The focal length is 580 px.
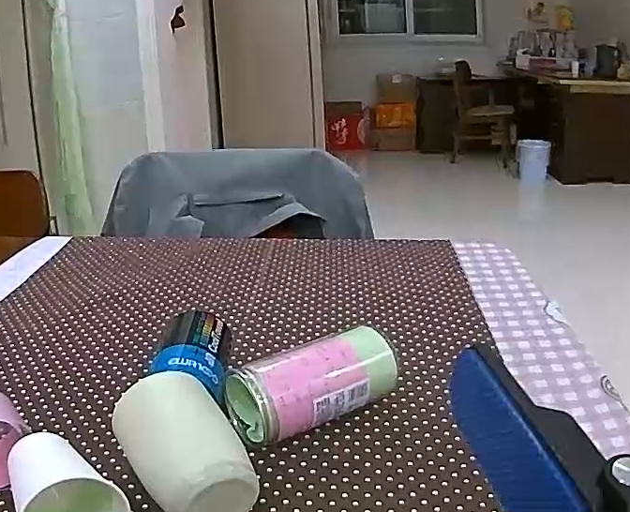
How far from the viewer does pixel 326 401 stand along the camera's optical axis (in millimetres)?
451

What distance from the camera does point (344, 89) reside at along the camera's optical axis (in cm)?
515.4

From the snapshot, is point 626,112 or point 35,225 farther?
point 626,112

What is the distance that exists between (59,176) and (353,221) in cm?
186.8

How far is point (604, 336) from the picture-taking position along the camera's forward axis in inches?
81.82

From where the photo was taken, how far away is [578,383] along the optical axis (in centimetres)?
52.4

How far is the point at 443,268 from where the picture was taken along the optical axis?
78.0 cm

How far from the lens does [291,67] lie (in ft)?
12.931

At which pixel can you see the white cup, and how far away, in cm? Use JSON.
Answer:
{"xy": [65, 502], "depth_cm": 33.1}

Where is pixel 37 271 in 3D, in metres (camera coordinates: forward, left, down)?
(0.769, 0.396, 0.028)

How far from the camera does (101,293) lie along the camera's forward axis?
0.701 metres

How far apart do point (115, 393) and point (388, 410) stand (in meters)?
0.248

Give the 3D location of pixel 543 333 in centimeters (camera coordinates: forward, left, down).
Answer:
(62.0, -26.0, 9.0)

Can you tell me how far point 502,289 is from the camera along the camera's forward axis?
73.4cm

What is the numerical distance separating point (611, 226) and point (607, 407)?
314.8 cm

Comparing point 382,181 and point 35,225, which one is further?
point 382,181

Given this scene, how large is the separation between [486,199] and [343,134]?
171.8 centimetres

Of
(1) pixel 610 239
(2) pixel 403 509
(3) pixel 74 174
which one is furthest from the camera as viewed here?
(1) pixel 610 239
